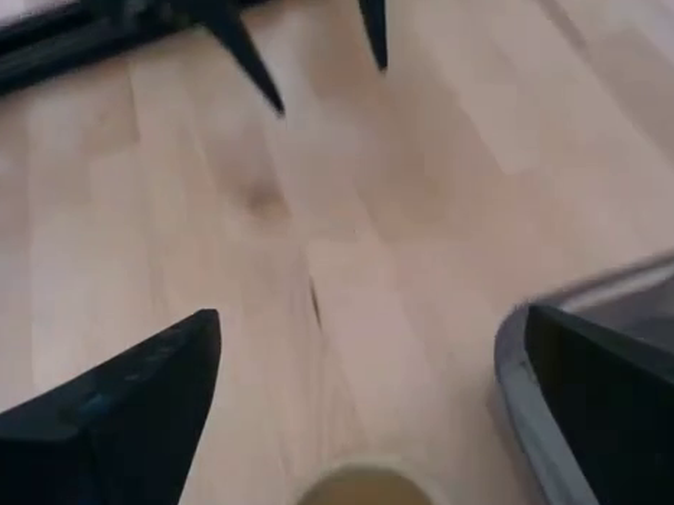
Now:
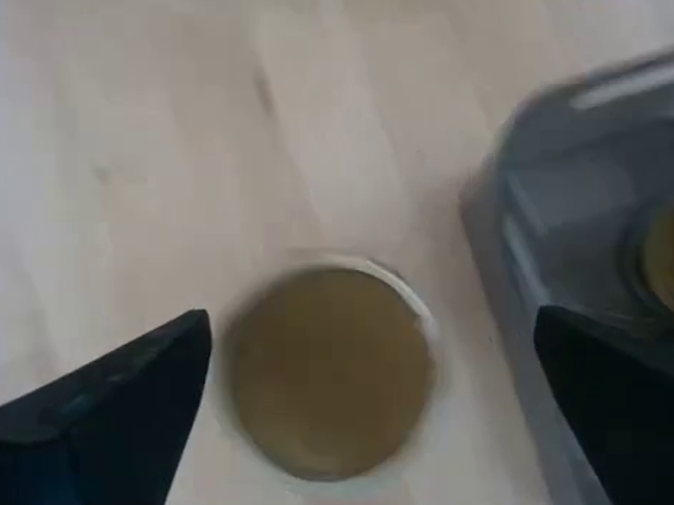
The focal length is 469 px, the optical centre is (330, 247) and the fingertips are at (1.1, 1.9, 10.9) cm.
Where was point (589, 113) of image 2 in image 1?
[585, 314]
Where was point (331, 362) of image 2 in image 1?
out of view
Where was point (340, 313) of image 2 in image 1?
out of view
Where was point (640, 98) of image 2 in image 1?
[616, 303]
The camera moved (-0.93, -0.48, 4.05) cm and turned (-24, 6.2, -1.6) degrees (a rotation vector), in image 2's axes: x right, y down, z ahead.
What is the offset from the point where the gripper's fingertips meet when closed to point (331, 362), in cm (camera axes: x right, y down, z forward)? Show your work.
Match in image 1: out of view, so can't triangulate
Depth: about 22.1 cm
Right of the camera = (x - centre x) * depth / focal length = (331 - 330) * 22.1 / 469 = 0.0 cm
Down from the camera = (y - centre y) * depth / focal length = (362 - 247) * 22.1 / 469 = 5.4 cm
From the fingertips = (right, down, depth) - fingertips = (0.0, 5.4, 22.1) - (1.1, 1.9, 10.9) = (-1.1, 3.5, 11.2) cm
Between the fingers? no
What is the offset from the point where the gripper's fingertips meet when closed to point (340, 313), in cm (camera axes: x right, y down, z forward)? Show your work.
Match in image 1: out of view, so can't triangulate
Depth: about 22.2 cm
Right of the camera = (x - centre x) * depth / focal length = (340 - 330) * 22.2 / 469 = 0.5 cm
Down from the camera = (y - centre y) * depth / focal length = (313 - 247) * 22.2 / 469 = 3.1 cm
From the fingertips = (right, down, depth) - fingertips = (0.5, 3.1, 22.2) - (1.1, 1.9, 10.9) = (-0.6, 1.2, 11.3) cm
Between the fingers? no
